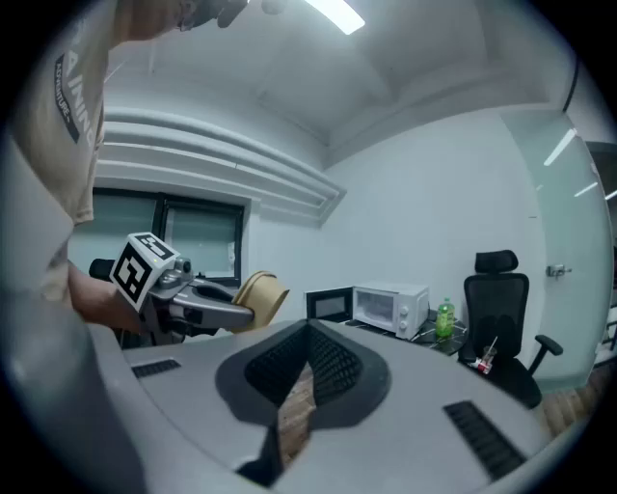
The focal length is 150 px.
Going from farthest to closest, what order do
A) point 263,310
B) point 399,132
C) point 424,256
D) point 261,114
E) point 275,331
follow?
1. point 261,114
2. point 399,132
3. point 424,256
4. point 263,310
5. point 275,331

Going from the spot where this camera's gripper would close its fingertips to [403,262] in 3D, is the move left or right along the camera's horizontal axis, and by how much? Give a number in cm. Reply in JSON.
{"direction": "right", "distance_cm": 87.4}

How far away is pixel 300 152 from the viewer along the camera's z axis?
1851mm

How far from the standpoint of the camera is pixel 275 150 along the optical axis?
1057mm

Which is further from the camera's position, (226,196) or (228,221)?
(228,221)

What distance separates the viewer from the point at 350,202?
1707 mm

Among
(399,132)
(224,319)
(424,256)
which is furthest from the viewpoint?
(399,132)

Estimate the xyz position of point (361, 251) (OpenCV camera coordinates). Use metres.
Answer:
(0.568, 0.058, 1.559)

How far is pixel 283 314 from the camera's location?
5.186 ft

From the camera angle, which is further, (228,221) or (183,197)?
(228,221)

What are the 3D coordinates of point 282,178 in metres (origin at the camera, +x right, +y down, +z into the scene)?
(-0.283, -0.710, 1.444)

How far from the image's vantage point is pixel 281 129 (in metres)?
1.695

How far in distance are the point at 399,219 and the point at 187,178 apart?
203.2cm

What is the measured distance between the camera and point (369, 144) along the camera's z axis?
151.4cm

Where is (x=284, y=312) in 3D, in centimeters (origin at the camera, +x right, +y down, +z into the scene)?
(-28.9, 76.8, 159.2)

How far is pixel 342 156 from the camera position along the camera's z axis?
183.3cm

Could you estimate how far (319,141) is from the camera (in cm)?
214.3

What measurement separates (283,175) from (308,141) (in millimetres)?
1122

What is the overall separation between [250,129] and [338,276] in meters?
2.113

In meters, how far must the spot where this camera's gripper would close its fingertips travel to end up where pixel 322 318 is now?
0.820

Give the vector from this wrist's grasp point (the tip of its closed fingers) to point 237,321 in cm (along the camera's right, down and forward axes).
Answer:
(-9.2, 5.1, 6.8)

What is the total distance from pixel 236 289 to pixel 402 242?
1770mm

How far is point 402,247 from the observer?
4.010 feet

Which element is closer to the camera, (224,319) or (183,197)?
(224,319)

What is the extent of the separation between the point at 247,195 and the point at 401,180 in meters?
1.588

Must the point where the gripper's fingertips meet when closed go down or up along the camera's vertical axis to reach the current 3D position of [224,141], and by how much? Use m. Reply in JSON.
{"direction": "up", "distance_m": 0.806}

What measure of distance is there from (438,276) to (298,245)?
59.08 inches
